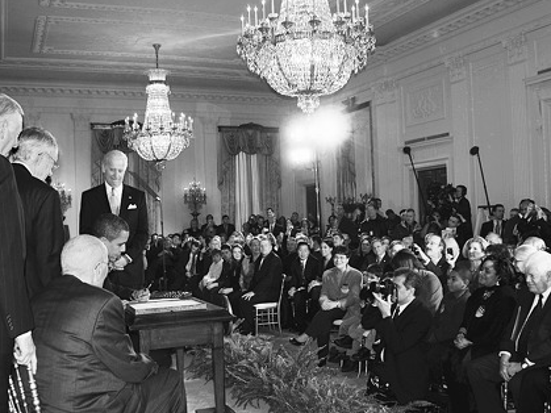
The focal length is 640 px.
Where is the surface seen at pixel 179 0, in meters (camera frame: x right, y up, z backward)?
(-1.48, 3.17, -9.93)

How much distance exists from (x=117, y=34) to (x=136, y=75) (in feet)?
10.2

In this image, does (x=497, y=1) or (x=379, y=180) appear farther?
(x=379, y=180)

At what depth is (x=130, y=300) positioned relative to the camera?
4.19 m

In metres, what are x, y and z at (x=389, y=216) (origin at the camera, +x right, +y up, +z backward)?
(2.12, -0.18, -12.04)

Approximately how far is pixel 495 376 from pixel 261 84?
1254 cm

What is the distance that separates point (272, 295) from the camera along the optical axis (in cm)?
858

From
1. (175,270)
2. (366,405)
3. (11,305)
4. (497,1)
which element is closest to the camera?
(11,305)

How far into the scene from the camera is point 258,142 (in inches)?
666

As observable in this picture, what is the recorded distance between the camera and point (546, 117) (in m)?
9.98

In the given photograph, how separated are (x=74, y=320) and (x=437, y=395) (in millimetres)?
3145

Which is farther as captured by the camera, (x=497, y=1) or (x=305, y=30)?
(x=497, y=1)

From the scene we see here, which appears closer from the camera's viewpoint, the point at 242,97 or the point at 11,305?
the point at 11,305

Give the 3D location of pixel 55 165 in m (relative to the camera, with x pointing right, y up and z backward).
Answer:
(-1.12, 0.21, -3.25)

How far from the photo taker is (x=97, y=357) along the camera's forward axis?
2.43m

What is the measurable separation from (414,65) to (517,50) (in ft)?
8.07

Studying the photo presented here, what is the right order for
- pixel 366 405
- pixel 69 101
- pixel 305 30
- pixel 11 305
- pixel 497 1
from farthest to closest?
pixel 69 101
pixel 497 1
pixel 305 30
pixel 366 405
pixel 11 305

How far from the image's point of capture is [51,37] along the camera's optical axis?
11564mm

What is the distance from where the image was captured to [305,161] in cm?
1655

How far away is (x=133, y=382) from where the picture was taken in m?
2.59

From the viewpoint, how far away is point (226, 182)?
54.6ft

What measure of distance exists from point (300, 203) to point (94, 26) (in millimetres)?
8038

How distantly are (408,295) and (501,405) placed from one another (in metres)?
1.07
